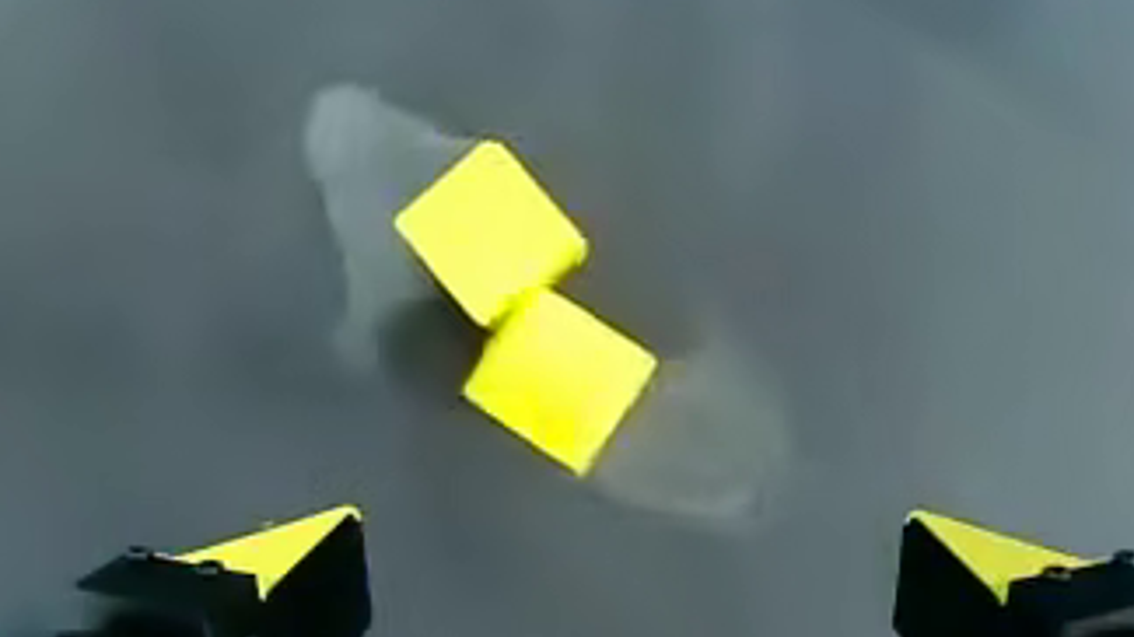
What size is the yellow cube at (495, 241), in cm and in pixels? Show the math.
True span: about 3.3 cm
Endpoints: (441, 179), (535, 288)
Apparent span = sqrt((535 - 441)^2 + (288 - 179)^2) = 144 px
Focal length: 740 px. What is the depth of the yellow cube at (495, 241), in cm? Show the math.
Distance = focal length * true span / apparent span = 740 * 3.3 / 144 = 17.0 cm
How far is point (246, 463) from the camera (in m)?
0.18
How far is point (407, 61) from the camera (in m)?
0.20
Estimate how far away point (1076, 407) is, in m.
0.19
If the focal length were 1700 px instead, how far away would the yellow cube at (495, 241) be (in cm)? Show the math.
Distance = focal length * true span / apparent span = 1700 * 3.3 / 144 = 39.0 cm
